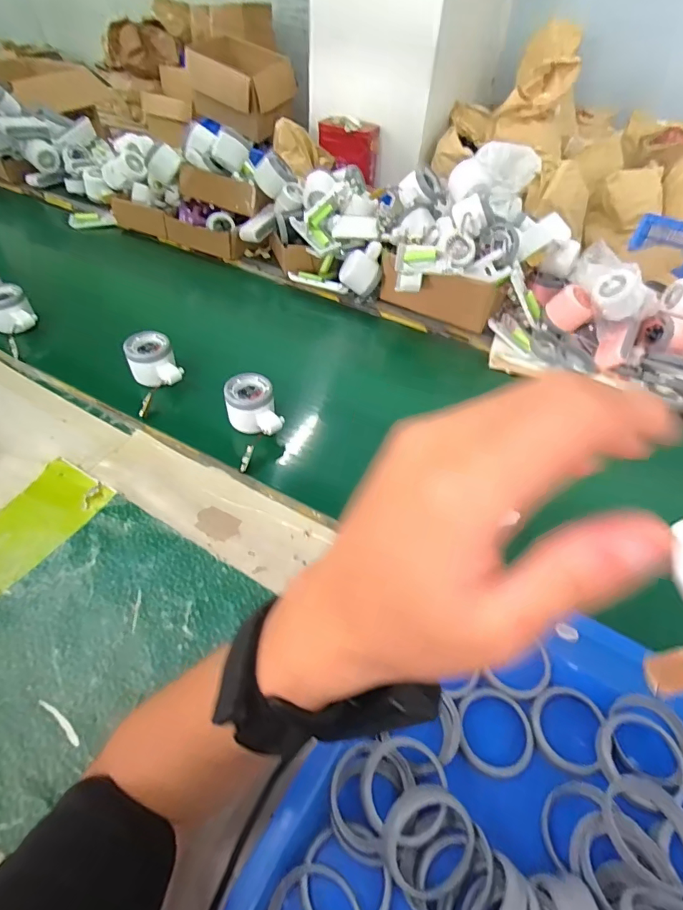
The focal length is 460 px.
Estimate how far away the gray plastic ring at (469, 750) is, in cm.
34.9
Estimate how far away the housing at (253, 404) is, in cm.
56.7
